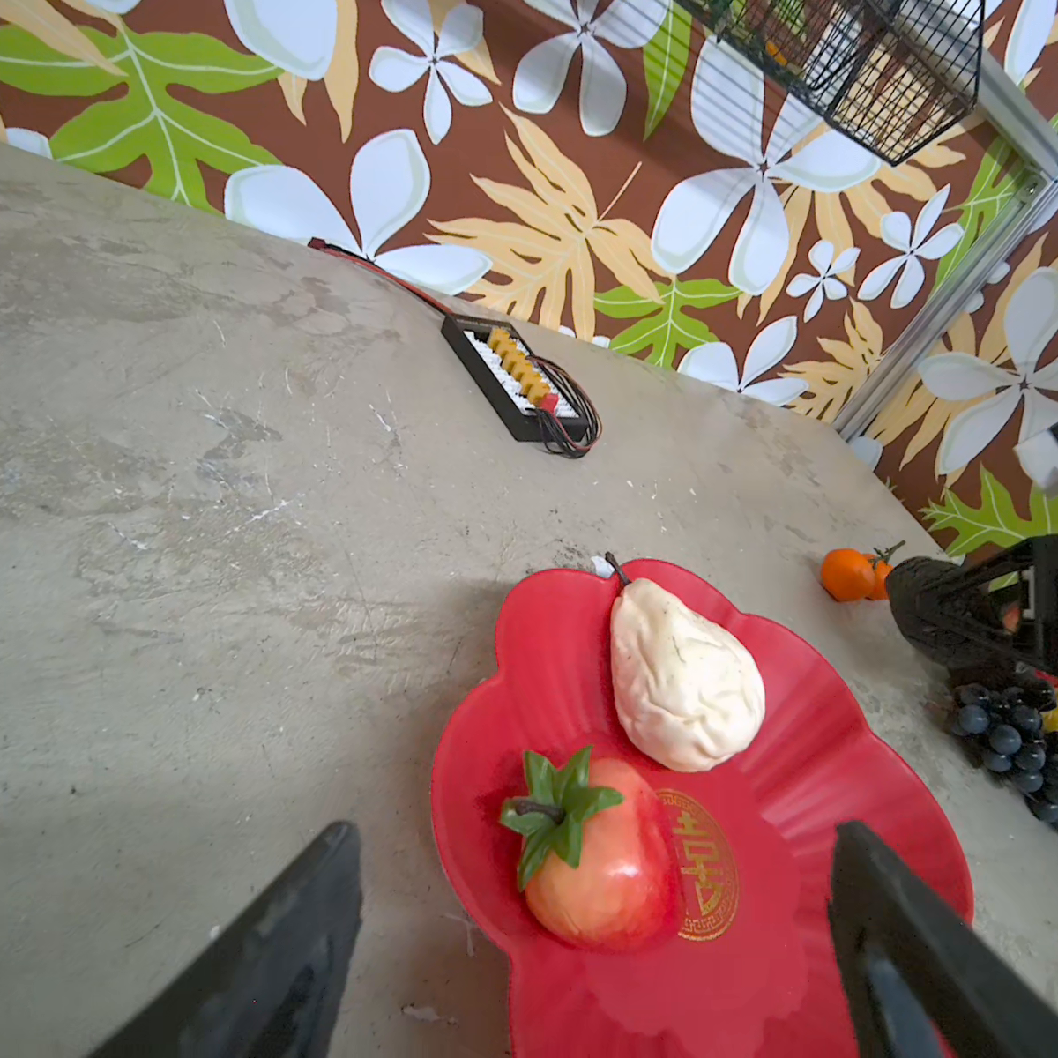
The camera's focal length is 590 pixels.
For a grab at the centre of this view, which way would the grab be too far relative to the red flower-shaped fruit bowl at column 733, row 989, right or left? left
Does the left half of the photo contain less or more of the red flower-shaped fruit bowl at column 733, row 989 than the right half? less
